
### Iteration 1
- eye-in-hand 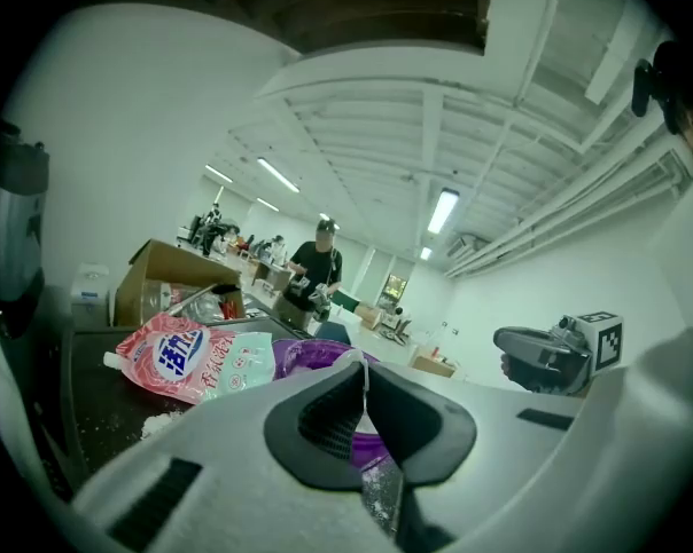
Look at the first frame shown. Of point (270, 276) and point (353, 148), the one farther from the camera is point (270, 276).
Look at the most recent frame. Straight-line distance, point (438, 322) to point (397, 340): 1.27 m.

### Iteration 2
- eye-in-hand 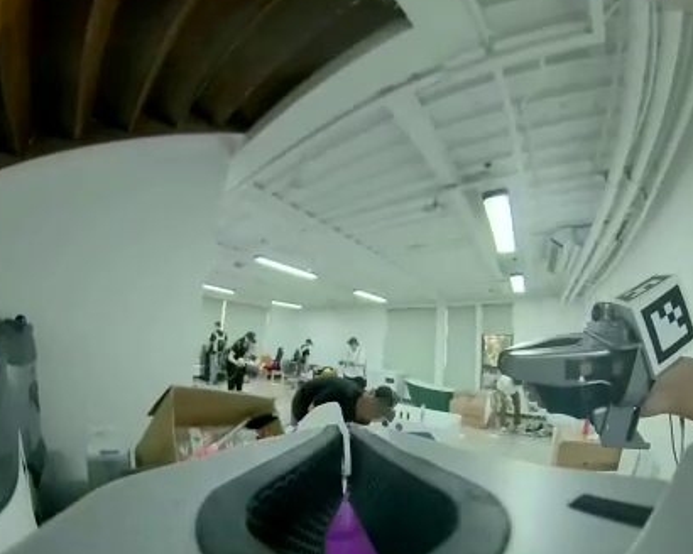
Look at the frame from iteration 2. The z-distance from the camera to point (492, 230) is 2.14 m.
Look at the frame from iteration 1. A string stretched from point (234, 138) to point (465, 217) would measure 4.39 m.
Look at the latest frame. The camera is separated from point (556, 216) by 2.29 m.
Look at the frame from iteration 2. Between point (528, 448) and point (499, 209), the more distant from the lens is point (528, 448).
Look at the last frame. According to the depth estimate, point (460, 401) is 4.22 m from the camera.
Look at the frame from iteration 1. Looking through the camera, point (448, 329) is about 3.79 m away.
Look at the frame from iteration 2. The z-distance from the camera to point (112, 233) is 0.98 m.
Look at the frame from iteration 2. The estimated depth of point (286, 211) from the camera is 2.77 m.
